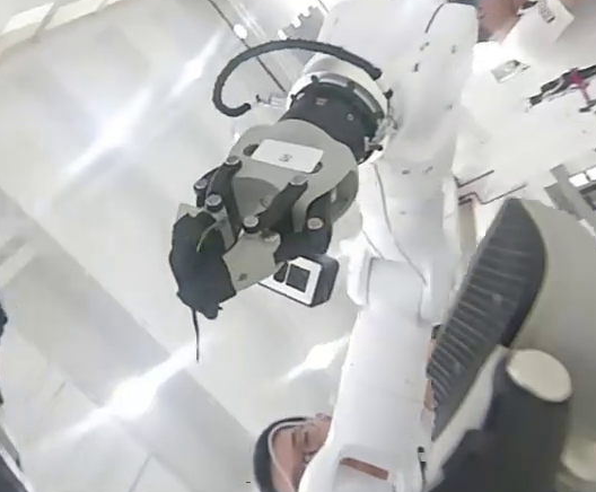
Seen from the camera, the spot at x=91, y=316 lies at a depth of 817 cm.
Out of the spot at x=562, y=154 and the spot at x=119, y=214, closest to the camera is the spot at x=119, y=214.
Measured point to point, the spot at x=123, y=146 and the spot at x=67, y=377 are 444 cm apart.
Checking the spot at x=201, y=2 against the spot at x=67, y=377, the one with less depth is the spot at x=67, y=377.
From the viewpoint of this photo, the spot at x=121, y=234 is 886 cm away.
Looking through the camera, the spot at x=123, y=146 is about 945 cm away.
